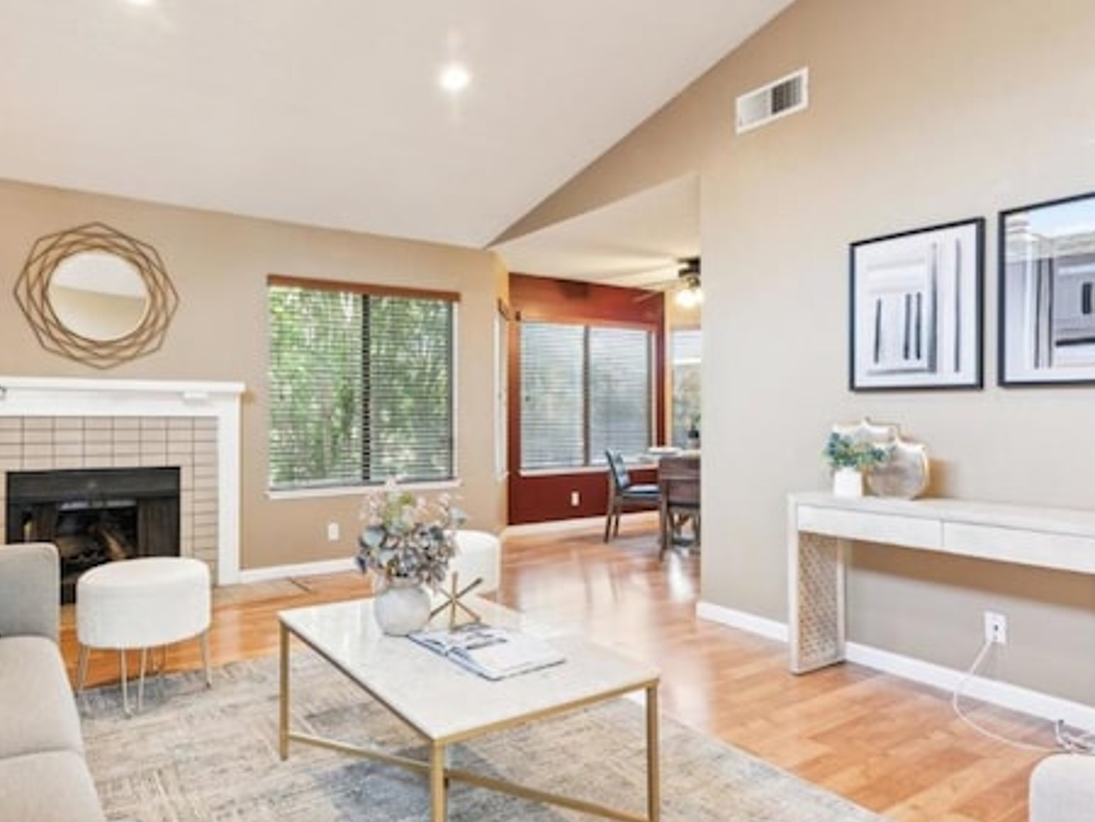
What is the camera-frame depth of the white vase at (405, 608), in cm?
219.9
